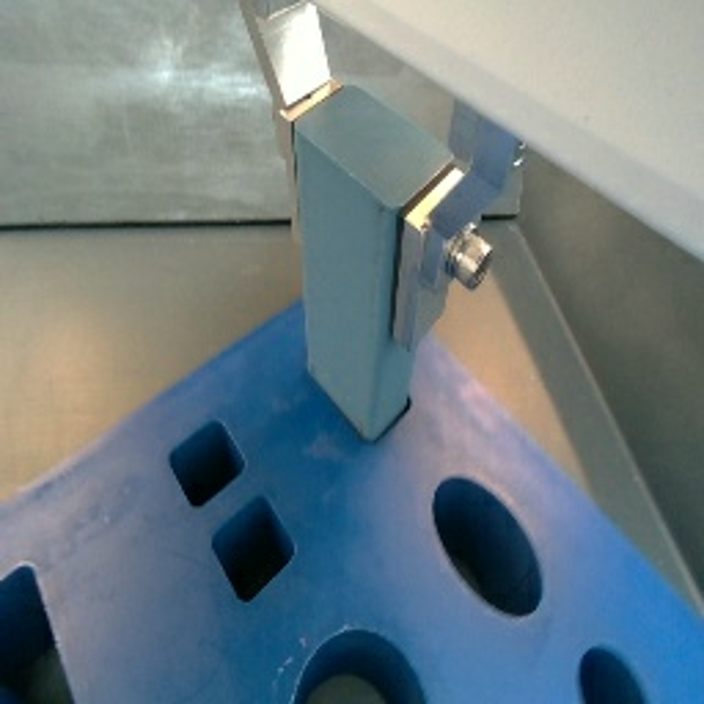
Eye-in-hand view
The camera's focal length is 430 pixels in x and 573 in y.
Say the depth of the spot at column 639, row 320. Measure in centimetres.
around 25.6 cm
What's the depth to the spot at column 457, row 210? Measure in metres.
around 0.110 m
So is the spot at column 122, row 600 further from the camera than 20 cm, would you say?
no
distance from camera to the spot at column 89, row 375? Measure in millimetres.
around 241 mm
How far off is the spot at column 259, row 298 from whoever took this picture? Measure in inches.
around 11.2 in
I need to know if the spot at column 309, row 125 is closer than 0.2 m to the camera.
yes
